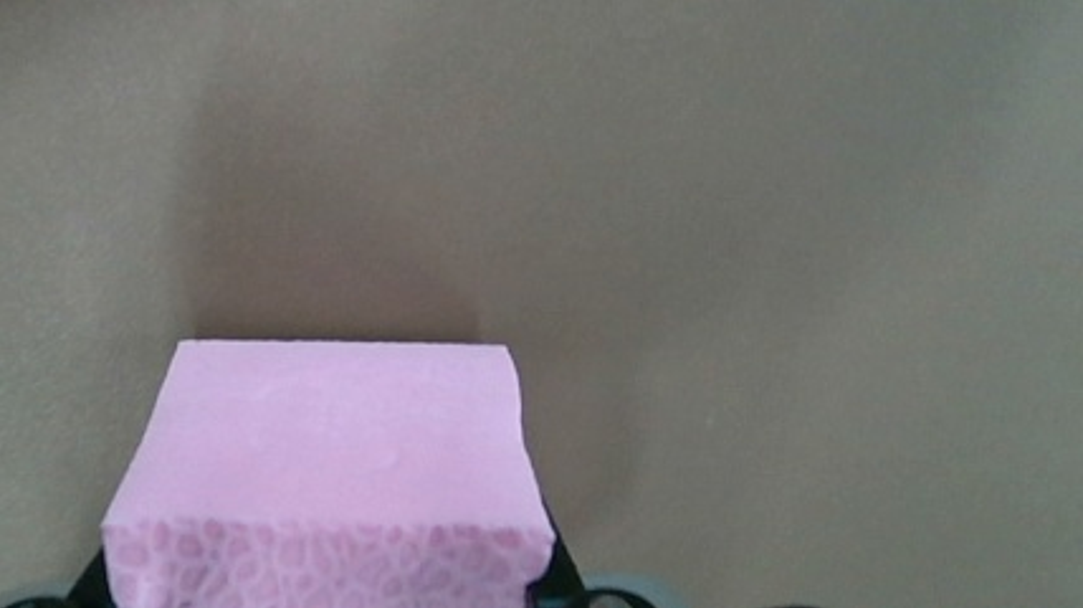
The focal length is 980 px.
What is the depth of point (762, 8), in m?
0.176
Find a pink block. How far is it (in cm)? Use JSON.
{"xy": [330, 533], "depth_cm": 12.3}
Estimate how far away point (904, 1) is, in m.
0.177
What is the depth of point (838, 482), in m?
0.191
